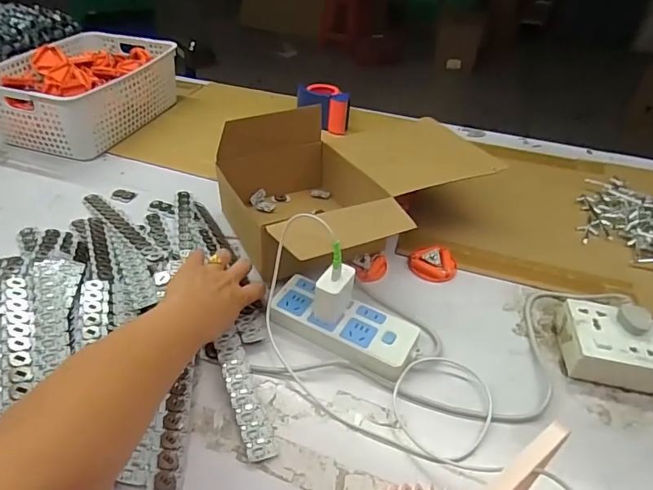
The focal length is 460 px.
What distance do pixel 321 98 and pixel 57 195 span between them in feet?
1.820

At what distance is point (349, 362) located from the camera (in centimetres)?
51.1

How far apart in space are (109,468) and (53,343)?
231mm

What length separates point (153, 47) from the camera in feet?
3.267

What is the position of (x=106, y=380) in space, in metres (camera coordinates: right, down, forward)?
(-0.146, 0.090, 0.294)

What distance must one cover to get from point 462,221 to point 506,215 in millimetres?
72

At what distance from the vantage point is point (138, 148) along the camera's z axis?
0.892 metres

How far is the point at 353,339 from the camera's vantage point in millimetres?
510

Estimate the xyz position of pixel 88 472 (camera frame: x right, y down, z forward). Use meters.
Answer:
(-0.135, 0.129, 0.251)

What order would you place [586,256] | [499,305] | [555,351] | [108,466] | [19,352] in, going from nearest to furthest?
1. [108,466]
2. [19,352]
3. [555,351]
4. [499,305]
5. [586,256]

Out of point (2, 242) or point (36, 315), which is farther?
point (2, 242)

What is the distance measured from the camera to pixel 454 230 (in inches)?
29.89

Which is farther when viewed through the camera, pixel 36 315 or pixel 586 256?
pixel 586 256

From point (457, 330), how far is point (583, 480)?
19.1cm

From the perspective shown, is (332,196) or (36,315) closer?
(36,315)

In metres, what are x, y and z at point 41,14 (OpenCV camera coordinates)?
(-0.650, -0.527, 1.003)

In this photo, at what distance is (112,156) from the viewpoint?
0.841m

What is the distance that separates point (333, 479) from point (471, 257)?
0.382 m

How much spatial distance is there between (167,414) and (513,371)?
36.9 centimetres

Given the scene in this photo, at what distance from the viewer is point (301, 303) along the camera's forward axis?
0.543m

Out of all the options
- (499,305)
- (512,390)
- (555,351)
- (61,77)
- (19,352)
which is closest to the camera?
(19,352)

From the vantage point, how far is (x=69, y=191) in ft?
2.427

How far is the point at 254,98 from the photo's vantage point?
109.4cm
